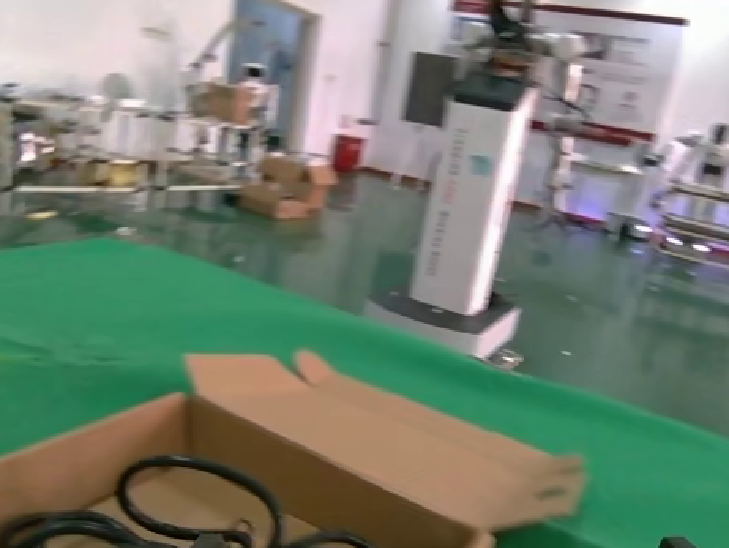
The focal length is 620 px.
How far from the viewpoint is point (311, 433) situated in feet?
1.513

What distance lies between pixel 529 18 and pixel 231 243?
8.079 ft

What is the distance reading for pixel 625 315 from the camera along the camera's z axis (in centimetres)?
380.6

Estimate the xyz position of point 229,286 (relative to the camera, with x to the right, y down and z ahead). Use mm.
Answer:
(-189, 18, 879)

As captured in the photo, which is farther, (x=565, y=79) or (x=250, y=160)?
(x=250, y=160)

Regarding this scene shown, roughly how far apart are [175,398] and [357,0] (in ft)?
22.034

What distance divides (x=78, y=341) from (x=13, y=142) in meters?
4.501

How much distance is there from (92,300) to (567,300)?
3555mm

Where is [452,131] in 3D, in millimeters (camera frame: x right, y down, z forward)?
(341, -551, 2408)

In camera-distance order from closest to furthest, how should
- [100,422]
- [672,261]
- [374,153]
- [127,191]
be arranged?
1. [100,422]
2. [127,191]
3. [672,261]
4. [374,153]

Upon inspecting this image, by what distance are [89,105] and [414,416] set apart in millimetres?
4597

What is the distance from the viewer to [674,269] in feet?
17.232

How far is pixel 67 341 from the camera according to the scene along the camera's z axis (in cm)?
61.8

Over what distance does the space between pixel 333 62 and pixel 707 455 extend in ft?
21.008

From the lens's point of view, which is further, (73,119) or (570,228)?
(570,228)

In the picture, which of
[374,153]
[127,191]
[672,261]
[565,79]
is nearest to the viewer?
[565,79]

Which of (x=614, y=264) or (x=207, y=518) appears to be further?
(x=614, y=264)

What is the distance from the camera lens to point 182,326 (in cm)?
70.9

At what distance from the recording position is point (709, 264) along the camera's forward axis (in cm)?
560.2

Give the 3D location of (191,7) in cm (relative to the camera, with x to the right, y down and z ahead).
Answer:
(-142.6, -220.6, 523.6)

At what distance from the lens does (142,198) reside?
15.957ft

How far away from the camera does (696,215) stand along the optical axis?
5.586 m

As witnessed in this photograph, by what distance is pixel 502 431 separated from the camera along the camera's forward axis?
0.591 m
